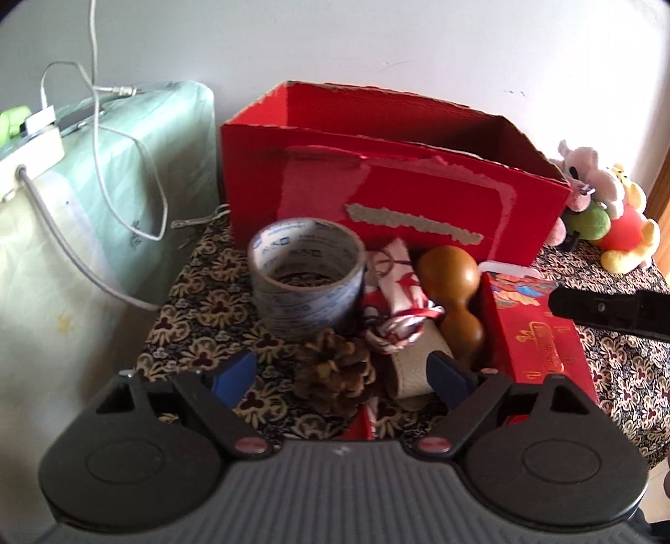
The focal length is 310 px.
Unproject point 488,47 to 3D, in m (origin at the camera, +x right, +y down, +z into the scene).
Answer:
(0.225, -0.363, 0.347)

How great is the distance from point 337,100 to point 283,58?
6.00 inches

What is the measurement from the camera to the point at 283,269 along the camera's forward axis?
0.943 ft

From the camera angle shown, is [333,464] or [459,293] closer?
[333,464]

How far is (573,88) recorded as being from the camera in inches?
14.22

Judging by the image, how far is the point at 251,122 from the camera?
265 millimetres

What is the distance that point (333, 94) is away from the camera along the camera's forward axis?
329 millimetres

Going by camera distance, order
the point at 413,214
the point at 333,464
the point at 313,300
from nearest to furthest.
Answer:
1. the point at 333,464
2. the point at 313,300
3. the point at 413,214

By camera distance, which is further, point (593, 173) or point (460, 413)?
point (593, 173)

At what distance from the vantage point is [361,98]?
0.330 metres

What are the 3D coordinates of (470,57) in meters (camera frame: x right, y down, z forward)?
(0.196, -0.346, 0.365)

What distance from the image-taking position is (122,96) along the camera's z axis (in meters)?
0.356

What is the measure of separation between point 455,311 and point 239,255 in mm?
216

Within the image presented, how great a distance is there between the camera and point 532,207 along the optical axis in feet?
0.779

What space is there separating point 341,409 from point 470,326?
0.116 m

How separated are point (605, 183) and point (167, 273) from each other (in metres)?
0.643

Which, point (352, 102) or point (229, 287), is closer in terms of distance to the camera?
point (229, 287)

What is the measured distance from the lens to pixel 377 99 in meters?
0.330

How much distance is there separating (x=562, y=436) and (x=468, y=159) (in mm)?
215

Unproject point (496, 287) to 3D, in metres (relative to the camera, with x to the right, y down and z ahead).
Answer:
(0.133, 0.006, 0.252)

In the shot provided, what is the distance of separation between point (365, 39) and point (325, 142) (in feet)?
0.941

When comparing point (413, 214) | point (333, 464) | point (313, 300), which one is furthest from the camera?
point (413, 214)

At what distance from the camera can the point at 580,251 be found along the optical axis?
399mm
